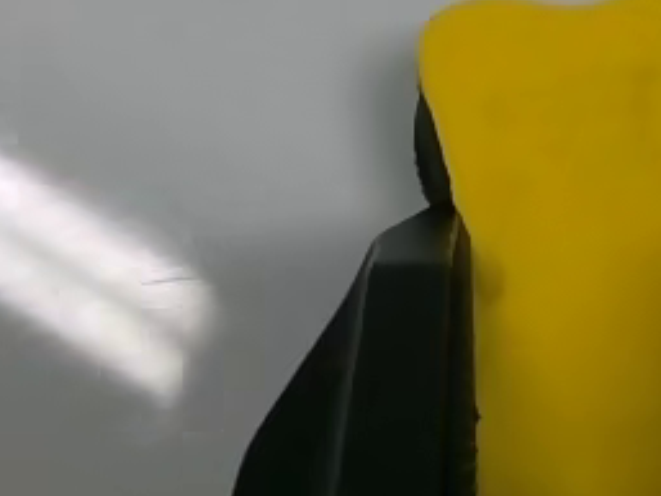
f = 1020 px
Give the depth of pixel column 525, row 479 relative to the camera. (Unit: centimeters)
8.8
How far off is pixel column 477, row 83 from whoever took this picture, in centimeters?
9.9
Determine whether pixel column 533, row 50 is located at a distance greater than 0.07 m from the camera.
Yes
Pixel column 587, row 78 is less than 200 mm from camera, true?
Yes
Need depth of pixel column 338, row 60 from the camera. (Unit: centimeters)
11.8
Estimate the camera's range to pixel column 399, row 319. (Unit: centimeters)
7.5
